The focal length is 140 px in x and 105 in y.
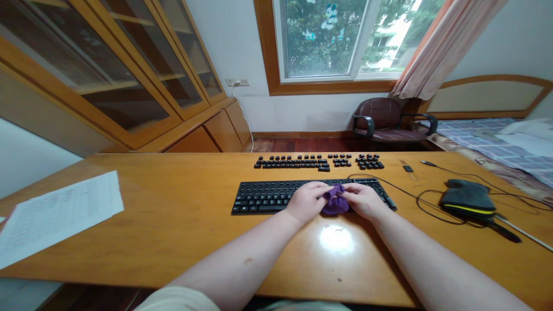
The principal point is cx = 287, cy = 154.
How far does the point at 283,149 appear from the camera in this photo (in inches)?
69.65

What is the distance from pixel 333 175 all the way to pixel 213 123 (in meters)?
1.071

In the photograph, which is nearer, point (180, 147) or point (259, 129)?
point (180, 147)

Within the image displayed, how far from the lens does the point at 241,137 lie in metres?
1.631

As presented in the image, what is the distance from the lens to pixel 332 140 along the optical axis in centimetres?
191.4

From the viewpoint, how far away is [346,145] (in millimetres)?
1783

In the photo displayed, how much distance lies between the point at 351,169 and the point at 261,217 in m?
0.364

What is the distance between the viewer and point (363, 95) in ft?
4.936

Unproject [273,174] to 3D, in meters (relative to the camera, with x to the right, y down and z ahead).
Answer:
(-0.049, 0.091, 0.475)

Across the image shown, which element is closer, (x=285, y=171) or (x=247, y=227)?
(x=247, y=227)

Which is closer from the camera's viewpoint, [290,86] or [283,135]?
[290,86]

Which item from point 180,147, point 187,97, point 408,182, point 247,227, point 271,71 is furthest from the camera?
point 187,97

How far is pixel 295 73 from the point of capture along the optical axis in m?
1.341

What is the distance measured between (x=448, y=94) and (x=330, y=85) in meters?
1.054

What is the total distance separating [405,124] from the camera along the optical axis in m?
1.460

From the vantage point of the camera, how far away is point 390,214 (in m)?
0.274

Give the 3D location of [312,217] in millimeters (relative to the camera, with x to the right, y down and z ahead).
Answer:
(52, 171, 281)

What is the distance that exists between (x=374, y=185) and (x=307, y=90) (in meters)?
1.498

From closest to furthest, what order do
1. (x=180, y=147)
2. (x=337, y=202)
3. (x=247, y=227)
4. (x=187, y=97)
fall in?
(x=337, y=202) < (x=247, y=227) < (x=180, y=147) < (x=187, y=97)

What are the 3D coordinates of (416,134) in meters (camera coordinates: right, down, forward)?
(1.250, -0.263, 1.306)

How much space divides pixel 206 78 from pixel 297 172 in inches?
66.50

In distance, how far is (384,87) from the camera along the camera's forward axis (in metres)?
1.377

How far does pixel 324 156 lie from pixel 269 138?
1484mm
